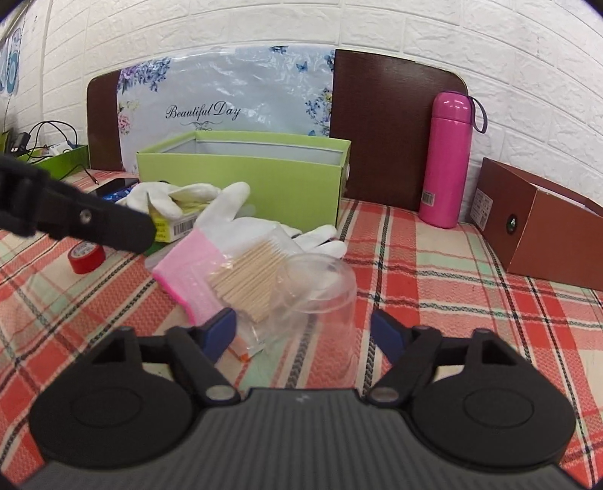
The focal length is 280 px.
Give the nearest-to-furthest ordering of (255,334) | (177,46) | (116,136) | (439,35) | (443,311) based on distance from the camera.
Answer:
(255,334) < (443,311) < (439,35) < (177,46) < (116,136)

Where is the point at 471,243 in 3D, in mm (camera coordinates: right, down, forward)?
(228, -1, 329)

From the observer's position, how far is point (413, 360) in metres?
0.070

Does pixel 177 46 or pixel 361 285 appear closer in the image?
pixel 361 285

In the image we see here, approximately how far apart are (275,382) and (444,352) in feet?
0.399

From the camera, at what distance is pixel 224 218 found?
240 mm

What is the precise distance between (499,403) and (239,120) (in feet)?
1.617

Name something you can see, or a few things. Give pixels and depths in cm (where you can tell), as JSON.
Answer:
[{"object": "pink-cuffed glove", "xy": [211, 260], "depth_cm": 20.7}, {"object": "clear plastic cup", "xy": [320, 298]}, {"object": "red tape roll", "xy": [86, 258], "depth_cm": 23.3}, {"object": "yellow box", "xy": [177, 224], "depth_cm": 22.0}]

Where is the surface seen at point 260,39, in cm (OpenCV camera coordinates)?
(-7.2, -35.4, 38.7)

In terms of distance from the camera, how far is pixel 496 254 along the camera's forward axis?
1.009 feet

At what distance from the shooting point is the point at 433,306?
0.777 ft

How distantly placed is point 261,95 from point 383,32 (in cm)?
23.0

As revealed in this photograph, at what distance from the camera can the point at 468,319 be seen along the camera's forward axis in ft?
0.721

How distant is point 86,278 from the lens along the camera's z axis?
0.750 ft

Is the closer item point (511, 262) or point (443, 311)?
point (443, 311)

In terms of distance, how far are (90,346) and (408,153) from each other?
0.463m

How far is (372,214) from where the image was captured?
15.12 inches

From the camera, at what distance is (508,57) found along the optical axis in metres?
0.287
